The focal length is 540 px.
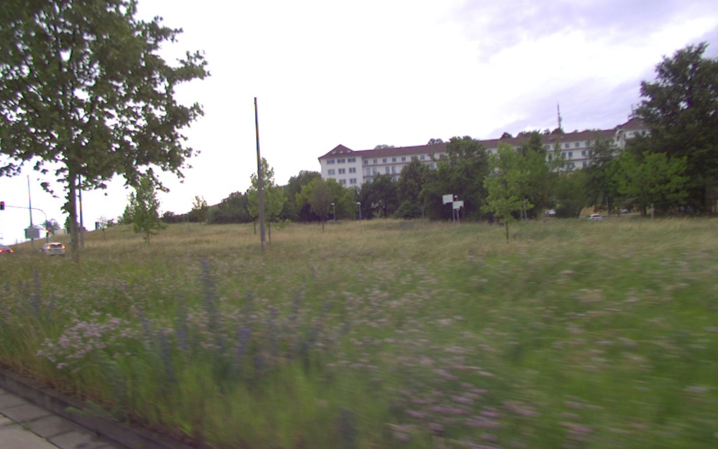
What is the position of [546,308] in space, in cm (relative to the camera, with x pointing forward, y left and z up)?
(464, -159, -70)

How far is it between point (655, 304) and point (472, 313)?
4.98ft

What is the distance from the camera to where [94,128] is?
12657 millimetres

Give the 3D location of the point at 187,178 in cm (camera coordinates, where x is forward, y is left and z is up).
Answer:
(1580, 512, 133)

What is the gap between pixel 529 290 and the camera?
524 centimetres

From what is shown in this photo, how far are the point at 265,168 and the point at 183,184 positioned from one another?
26760mm

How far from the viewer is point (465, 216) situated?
7359 cm

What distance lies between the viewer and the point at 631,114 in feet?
171

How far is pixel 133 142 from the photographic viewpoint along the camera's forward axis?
16.6 m

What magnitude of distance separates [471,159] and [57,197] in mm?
62221

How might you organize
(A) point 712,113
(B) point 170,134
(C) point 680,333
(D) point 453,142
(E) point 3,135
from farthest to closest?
(D) point 453,142, (A) point 712,113, (B) point 170,134, (E) point 3,135, (C) point 680,333

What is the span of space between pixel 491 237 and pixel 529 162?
16.4m

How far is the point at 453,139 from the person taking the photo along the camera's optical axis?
237 ft

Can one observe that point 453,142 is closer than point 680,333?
No

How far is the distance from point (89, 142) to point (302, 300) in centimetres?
832

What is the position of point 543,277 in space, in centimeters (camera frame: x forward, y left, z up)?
(593, -200, -57)

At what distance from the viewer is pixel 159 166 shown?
14074mm

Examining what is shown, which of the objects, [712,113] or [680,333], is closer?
[680,333]

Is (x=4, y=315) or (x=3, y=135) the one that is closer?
(x=4, y=315)

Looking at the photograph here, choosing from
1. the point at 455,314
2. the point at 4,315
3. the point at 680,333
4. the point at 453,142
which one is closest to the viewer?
the point at 680,333

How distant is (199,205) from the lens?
252ft

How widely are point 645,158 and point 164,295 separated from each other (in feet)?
168

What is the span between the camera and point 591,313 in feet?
13.9
